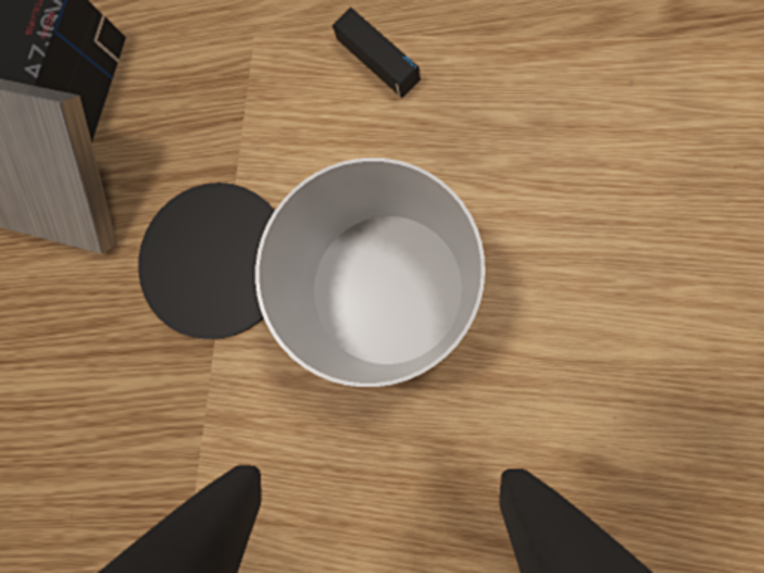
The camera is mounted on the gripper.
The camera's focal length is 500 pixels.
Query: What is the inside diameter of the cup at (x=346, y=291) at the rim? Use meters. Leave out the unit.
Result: 0.09
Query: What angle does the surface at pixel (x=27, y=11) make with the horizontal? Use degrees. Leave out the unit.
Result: 0
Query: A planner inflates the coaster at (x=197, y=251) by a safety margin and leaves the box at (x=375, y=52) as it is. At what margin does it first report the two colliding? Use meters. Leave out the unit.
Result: 0.09
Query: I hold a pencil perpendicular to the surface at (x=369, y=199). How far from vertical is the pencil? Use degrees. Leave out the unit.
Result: 83
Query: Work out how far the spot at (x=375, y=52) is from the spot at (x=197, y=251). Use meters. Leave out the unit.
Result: 0.14
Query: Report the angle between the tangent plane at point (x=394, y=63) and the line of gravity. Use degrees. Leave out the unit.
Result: 90
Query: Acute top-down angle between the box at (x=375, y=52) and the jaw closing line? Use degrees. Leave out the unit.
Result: 45
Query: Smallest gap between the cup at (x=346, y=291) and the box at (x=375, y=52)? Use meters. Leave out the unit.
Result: 0.06
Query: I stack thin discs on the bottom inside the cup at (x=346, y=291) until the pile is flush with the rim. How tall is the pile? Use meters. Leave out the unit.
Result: 0.07
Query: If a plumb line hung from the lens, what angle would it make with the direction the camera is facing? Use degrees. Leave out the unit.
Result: 10
